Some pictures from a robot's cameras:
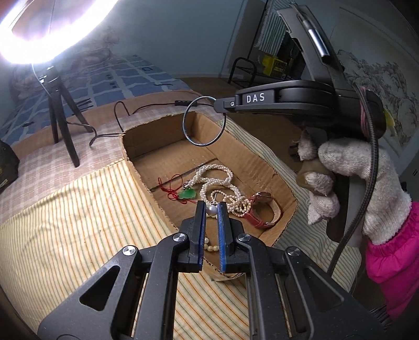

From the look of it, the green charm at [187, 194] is 24.4 cm from the camera.
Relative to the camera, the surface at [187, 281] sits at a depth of 16.1 cm.
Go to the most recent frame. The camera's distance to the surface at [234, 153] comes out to 28.7 cm.
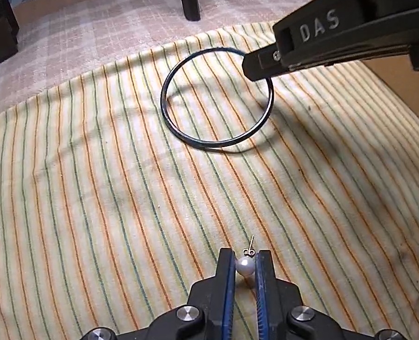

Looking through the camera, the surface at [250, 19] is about 24.4 cm away.
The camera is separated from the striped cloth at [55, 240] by 12.9 cm.
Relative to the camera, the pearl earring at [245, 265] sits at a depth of 11.4 cm.
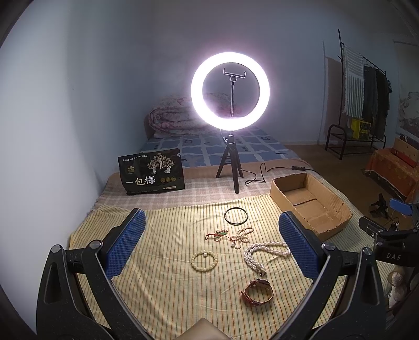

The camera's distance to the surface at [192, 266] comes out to 30.4 cm.
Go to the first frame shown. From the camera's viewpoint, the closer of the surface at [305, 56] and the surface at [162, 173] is the surface at [305, 56].
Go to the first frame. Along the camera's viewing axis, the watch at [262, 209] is 25.2 cm out.
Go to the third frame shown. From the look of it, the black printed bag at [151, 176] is 54.4 cm from the camera.
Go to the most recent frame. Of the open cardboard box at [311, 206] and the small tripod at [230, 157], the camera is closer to the open cardboard box.
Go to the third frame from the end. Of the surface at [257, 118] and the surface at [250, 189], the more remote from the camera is the surface at [257, 118].
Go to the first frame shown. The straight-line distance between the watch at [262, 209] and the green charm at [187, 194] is 12.5 cm.
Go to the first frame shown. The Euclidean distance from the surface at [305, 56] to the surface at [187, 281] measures 25.3 cm.
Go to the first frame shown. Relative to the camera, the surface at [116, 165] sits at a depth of 25.4 cm.
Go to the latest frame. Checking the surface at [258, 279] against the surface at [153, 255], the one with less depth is the surface at [258, 279].
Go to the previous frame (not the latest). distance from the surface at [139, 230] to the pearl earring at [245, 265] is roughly 5.4 cm
